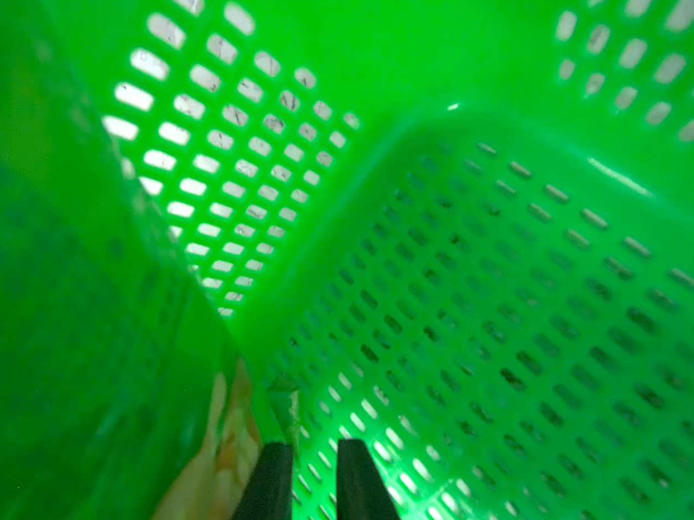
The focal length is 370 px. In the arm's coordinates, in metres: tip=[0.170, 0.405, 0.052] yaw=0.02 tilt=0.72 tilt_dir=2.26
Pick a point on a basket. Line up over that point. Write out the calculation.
Basket: pixel (477, 148)
Where the gripper would land: (361, 418)
Gap right in the image: about 0.040 m
Gap up in the image: about 0.083 m
Image right, in the arm's axes = (cos(yaw), sin(yaw)) = (cos(0.02), sin(0.02)) = (1.000, 0.020)
Image up, in the arm's axes = (-sin(yaw), cos(yaw)) = (-0.020, 1.000)
Move = gap right * image right + gap up * image up = 0.040 * (1.000, 0.020) + 0.083 * (-0.020, 1.000) = (0.038, 0.084) m
Target = tip + move = (0.170, 0.405) + (0.038, 0.084) = (0.208, 0.489) m
Distance to move = sqrt(0.038^2 + 0.084^2) = 0.092 m
Already lined up (within 0.02 m)? 0.092 >= 0.02, so no
